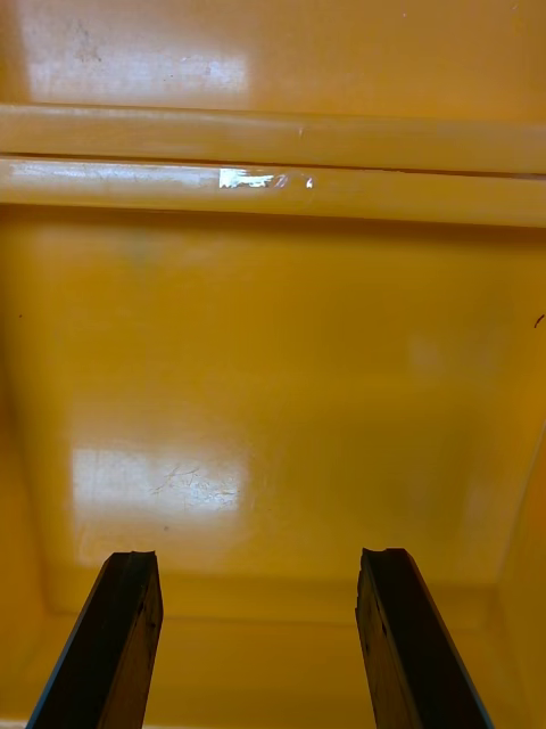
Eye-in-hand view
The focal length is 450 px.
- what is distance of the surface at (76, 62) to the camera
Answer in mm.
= 194
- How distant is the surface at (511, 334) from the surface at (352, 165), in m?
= 0.141
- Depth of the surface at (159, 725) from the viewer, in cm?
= 25.2
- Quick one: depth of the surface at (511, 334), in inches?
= 9.1
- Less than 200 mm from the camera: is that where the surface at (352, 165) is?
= Yes
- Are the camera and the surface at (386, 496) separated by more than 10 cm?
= Yes
